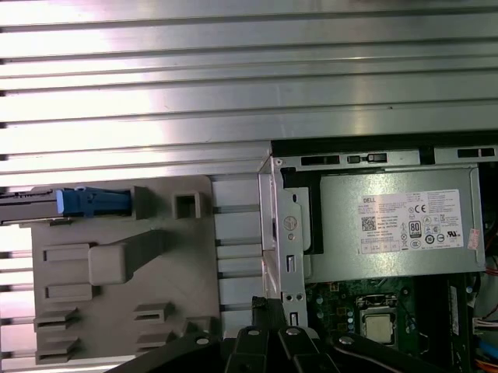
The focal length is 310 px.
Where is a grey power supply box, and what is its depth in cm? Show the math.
Position in the image: (403, 221)
Edge pixels: (322, 228), (481, 217)
Apparent size = √((481 - 322)² + (228 - 217)²) = 159 px
True size ≈ 11.8 cm
Depth = focal length × true size / apparent size = 310 × 11.8 / 159 = 23.0 cm
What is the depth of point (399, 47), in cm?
38.9
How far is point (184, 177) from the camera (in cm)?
37.3
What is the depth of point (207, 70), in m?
0.38
